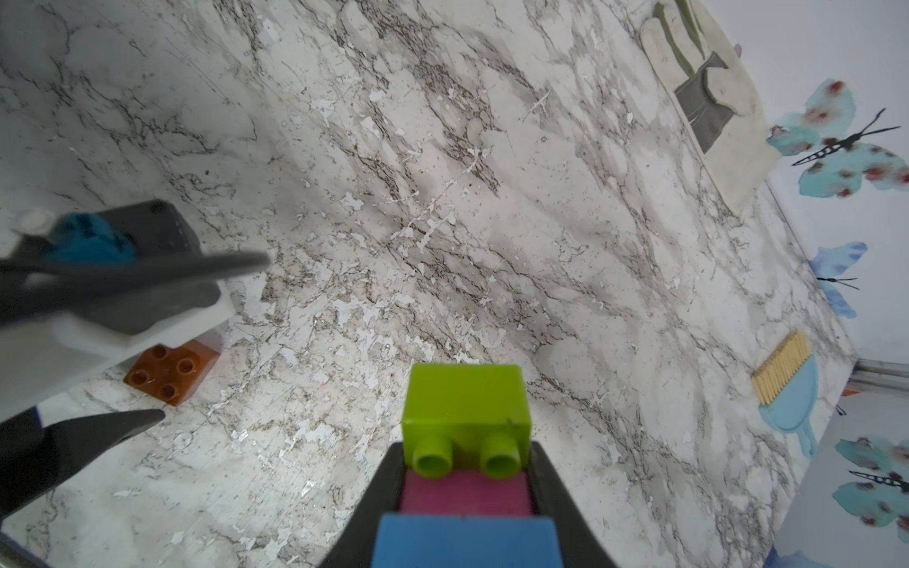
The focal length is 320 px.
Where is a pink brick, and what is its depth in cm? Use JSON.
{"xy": [465, 496], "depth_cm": 7.2}
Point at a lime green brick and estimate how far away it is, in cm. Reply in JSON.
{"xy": [465, 398], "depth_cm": 7.7}
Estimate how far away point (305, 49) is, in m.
0.239
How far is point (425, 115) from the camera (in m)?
0.269
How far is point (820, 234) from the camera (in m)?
0.442
